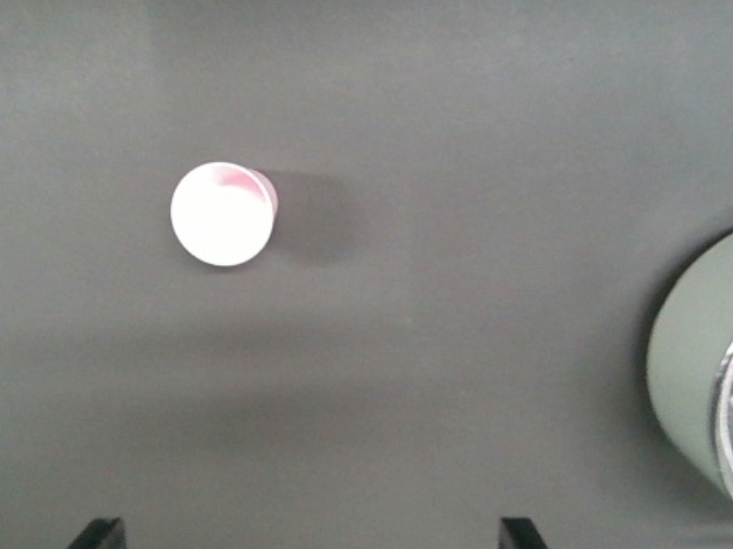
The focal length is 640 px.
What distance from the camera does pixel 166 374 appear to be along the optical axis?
1.933 ft

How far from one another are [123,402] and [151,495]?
0.10 meters

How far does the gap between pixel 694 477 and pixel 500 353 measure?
225 mm

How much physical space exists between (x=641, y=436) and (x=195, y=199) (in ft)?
1.49

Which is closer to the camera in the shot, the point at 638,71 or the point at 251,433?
the point at 638,71

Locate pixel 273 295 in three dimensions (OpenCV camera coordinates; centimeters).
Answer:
(-8.5, 2.0, 57.1)

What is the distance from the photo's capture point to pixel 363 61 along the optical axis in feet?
1.74

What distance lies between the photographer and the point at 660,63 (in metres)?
0.53

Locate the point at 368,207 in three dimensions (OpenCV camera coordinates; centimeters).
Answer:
(0.1, -5.7, 55.4)

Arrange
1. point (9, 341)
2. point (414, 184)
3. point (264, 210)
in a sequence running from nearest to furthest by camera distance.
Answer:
point (264, 210) < point (414, 184) < point (9, 341)

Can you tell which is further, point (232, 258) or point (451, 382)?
point (451, 382)

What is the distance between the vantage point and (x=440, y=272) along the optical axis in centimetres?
56.3

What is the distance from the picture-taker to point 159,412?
59.7 centimetres

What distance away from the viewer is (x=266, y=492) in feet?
2.00

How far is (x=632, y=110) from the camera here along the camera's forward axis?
20.98 inches

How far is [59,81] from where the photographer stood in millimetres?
539

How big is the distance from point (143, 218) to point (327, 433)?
10.23 inches

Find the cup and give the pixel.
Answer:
(222,212)
